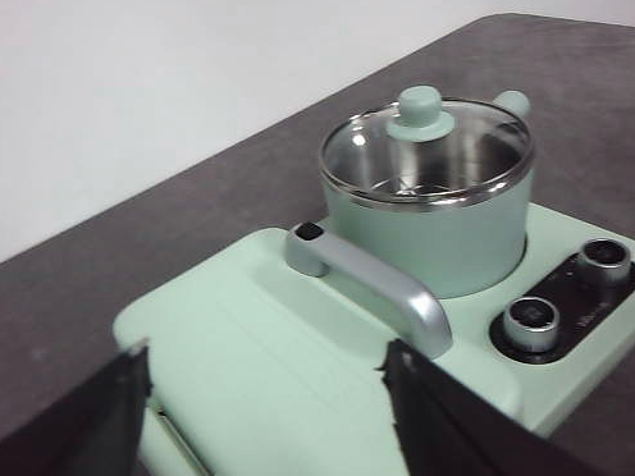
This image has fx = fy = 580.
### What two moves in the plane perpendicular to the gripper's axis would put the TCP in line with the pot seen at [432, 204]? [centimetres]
10.9 centimetres to the right, 5.4 centimetres down

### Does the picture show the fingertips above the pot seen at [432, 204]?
no

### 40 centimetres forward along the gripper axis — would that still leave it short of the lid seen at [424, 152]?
no

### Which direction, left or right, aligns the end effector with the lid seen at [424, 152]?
right

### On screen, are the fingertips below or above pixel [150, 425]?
above

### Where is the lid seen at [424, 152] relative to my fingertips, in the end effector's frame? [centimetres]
11.8 centimetres to the right, 3.5 centimetres down, 32.5 centimetres forward

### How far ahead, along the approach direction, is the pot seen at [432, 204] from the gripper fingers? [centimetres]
26.2 centimetres

